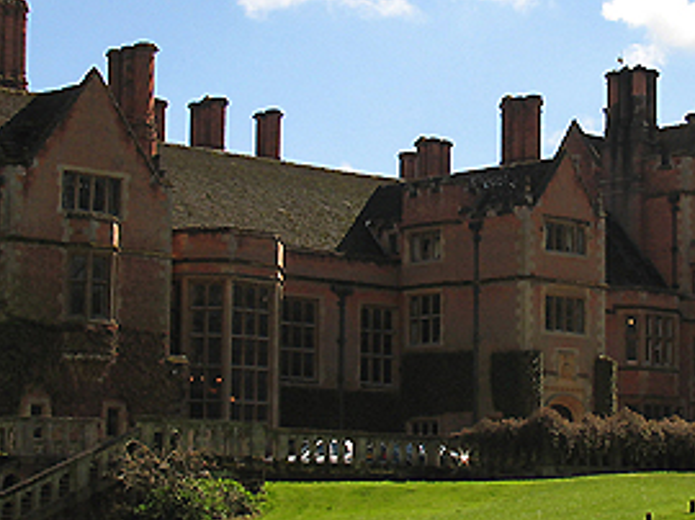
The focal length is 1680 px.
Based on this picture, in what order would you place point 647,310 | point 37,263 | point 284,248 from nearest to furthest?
point 37,263 < point 284,248 < point 647,310

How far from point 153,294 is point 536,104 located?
1964 centimetres

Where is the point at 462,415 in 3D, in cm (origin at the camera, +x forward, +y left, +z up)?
(5311, -364, -494)

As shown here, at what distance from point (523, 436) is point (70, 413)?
12.3m

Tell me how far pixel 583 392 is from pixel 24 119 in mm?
19784

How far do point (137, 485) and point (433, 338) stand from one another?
2073 centimetres

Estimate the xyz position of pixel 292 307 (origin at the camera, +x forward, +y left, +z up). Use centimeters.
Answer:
(5248, 171, -148)

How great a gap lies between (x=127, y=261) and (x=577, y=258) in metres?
16.1

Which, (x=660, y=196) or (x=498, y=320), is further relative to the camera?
(x=660, y=196)

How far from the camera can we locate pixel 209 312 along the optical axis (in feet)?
155

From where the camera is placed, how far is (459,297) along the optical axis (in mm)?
53815

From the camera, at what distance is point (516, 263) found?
2072 inches

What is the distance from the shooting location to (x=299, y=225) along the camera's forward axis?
5508cm

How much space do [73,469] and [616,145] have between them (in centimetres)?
3749

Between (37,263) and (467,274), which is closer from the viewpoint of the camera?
(37,263)

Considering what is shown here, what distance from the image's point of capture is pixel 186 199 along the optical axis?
51.9 m

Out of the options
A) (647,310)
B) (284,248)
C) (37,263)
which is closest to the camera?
(37,263)

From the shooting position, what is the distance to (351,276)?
54.0 meters

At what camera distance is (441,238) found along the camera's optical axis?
5477 cm

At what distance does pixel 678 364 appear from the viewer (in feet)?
209

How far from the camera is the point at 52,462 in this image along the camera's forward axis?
35979 mm

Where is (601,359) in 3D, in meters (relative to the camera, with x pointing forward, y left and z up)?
(54.40, -8.28, -3.24)

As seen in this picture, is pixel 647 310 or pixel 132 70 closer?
pixel 132 70
